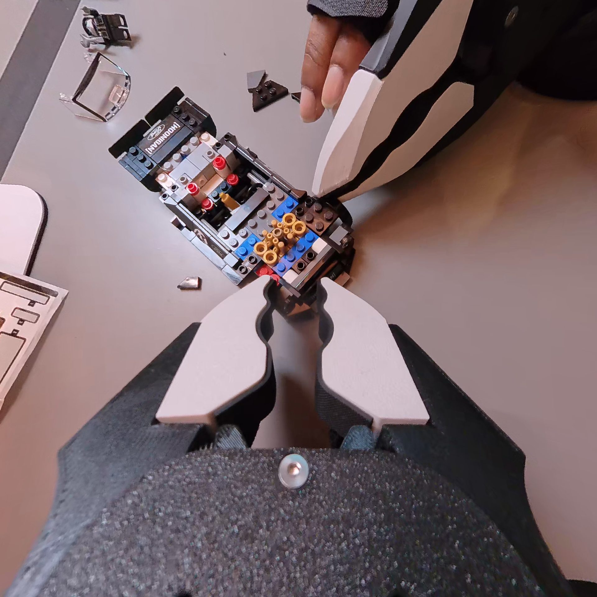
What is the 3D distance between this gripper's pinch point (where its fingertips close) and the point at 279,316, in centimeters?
3.1

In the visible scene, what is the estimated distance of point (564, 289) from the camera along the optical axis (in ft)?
0.493

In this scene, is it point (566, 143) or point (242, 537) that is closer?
point (242, 537)

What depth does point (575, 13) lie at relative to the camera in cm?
16.1

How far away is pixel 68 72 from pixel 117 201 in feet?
0.481

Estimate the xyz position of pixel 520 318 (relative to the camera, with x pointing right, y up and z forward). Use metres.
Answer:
(0.133, -0.012, 0.150)

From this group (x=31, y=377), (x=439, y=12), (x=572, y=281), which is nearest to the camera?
(x=439, y=12)

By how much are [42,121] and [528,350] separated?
0.405m

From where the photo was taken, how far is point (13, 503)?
0.156 metres

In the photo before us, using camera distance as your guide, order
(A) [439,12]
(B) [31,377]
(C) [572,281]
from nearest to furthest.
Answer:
(A) [439,12]
(C) [572,281]
(B) [31,377]

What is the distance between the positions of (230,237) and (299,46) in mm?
183

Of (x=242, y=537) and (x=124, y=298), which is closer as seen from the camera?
(x=242, y=537)

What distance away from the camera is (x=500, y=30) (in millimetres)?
108

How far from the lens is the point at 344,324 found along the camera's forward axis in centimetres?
9.3

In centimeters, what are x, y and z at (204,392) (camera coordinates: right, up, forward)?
(-2.5, -2.5, 6.8)

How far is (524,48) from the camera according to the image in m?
0.121

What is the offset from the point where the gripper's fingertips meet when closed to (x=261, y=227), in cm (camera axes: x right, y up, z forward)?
(-2.0, 3.3, 0.6)

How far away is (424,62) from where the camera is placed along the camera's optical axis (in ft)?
0.342

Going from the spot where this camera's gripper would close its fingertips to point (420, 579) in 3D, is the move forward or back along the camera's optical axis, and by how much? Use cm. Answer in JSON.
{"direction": "back", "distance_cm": 10.6}

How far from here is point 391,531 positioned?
42 millimetres

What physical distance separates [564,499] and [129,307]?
0.279m

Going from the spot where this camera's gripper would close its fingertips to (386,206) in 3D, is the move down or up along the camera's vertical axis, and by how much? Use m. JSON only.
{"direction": "up", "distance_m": 0.053}

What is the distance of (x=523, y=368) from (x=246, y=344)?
0.529 feet

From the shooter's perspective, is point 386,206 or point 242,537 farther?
point 386,206

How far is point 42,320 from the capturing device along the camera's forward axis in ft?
0.573

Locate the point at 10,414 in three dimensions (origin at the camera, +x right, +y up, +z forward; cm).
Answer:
(-19.3, -7.8, 16.8)
